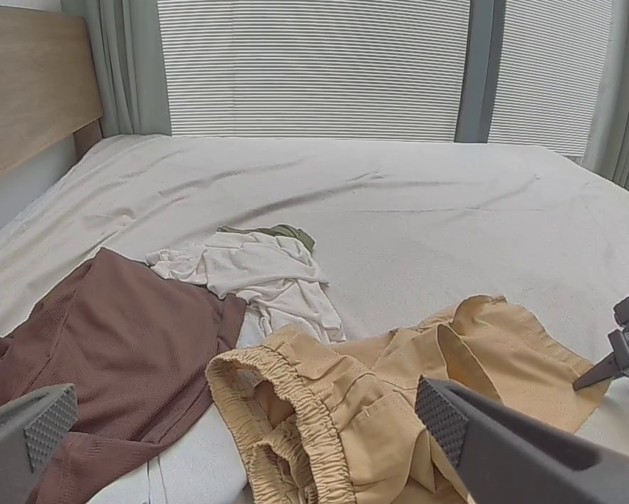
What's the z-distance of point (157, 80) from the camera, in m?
1.180 m or so.
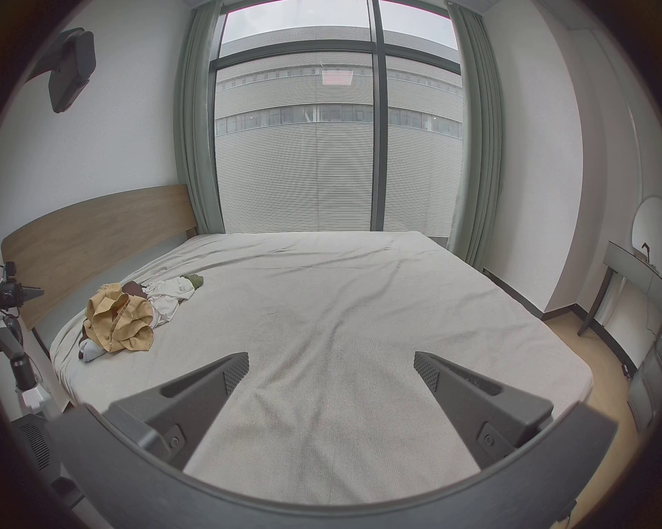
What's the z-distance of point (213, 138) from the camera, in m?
1.179 m or so.
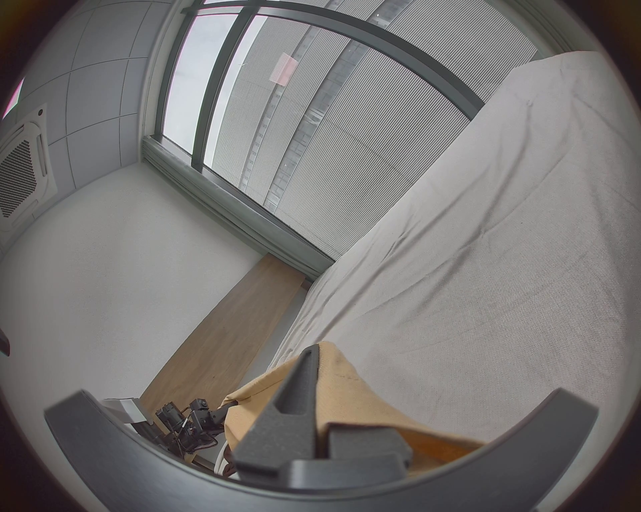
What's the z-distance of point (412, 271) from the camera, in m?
0.371 m or so.
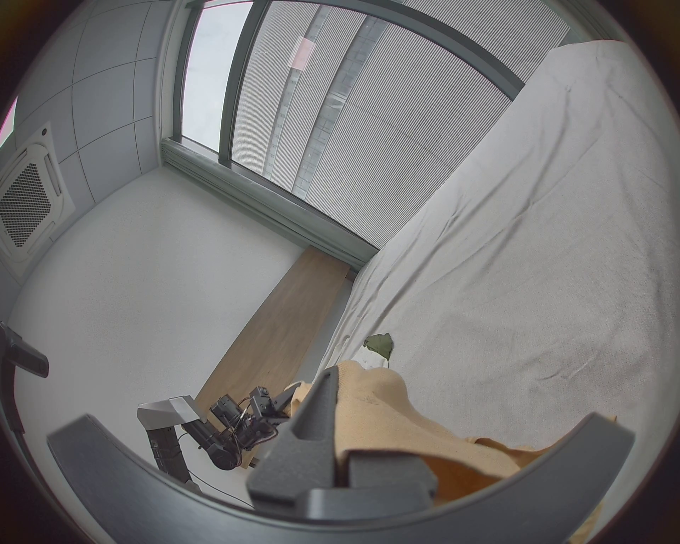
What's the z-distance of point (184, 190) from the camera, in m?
1.367 m or so.
